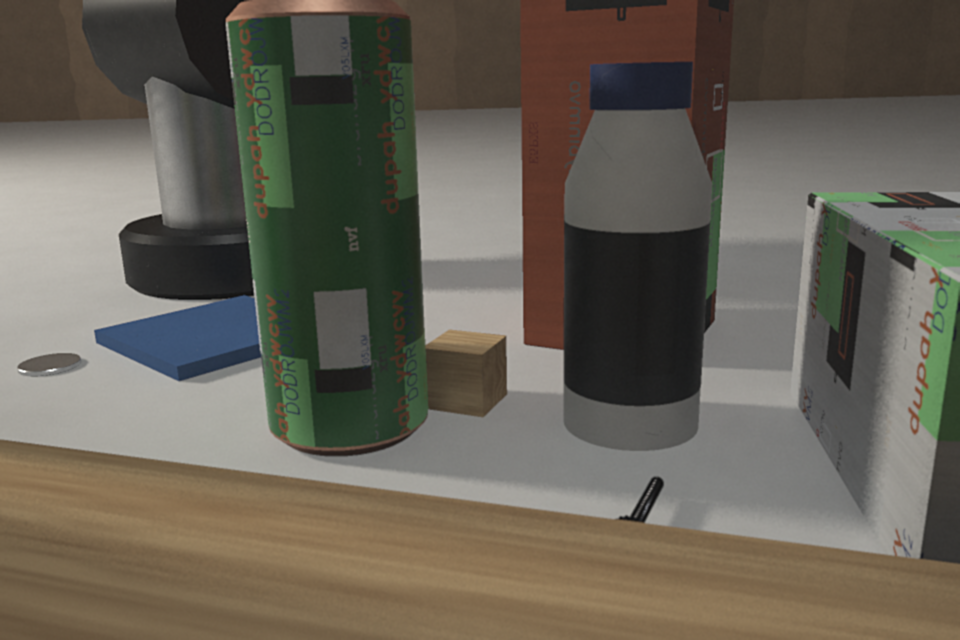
Q1. From where this photo was taken, how far away is the spot at [920, 427]? Tell me briefly.
A1. Depth: 0.176 m.

Q2. Could you estimate how far the tile located at [189, 338] is from the camera? Tell me briefly.
A2. Somewhere near 0.356 m.

Q3. Of the two, the spot at [889, 423] and the block located at [466, 372], which one is farther back? Answer in a sentence.
A3. It's the block located at [466, 372].

Q4. How far away does the can located at [332, 218] sit from the point where this was shot? Tell me briefly.
A4. 0.230 m from the camera.

